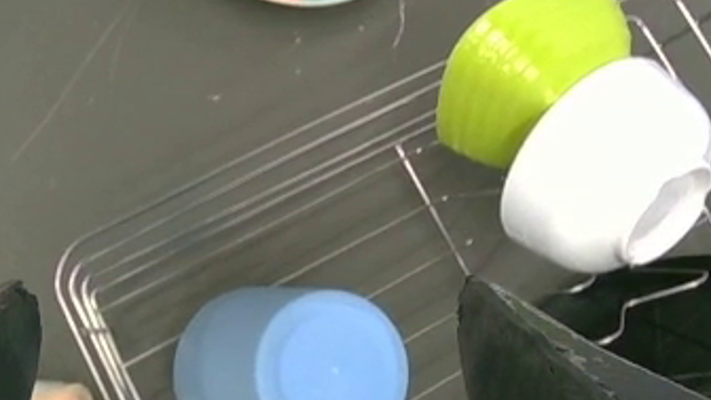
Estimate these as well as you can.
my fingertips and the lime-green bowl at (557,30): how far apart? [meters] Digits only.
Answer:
0.28
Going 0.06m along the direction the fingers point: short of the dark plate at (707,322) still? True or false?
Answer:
true
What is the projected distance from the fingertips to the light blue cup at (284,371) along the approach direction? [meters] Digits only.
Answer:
0.06
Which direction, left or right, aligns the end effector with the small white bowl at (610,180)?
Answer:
right
